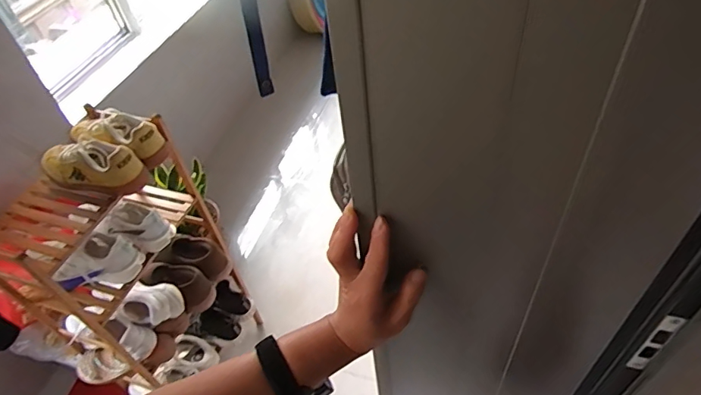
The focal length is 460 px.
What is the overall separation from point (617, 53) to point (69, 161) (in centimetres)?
97.4

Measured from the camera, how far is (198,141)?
2.216 m

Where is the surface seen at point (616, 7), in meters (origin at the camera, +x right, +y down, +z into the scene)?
(0.121, -0.086, 0.211)

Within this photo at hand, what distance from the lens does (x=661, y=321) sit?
1.262 ft

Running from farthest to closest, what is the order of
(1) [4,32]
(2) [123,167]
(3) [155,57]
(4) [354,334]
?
(3) [155,57] > (1) [4,32] > (2) [123,167] > (4) [354,334]

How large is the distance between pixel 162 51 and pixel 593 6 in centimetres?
198.6

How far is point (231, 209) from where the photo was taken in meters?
2.224

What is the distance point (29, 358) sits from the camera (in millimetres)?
1325

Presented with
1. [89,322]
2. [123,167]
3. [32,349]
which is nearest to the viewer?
[123,167]

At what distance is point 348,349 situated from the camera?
45.5 cm

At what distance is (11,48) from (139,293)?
3.306 feet

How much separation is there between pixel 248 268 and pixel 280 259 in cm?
15.1

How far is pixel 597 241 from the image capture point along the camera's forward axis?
53.1cm

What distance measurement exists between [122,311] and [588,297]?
0.996m

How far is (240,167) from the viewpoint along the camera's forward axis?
2260 mm

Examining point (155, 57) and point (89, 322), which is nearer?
point (89, 322)

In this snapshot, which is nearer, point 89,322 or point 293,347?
point 293,347

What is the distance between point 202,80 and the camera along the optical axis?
210.6 cm

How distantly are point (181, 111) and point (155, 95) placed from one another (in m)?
0.168

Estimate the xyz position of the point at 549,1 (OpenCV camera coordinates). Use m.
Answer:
(0.094, -0.093, 0.219)

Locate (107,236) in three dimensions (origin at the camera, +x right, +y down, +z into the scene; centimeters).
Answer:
(-52.7, 8.4, 100.5)

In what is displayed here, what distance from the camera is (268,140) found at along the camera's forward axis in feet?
7.473

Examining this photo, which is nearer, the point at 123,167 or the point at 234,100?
the point at 123,167
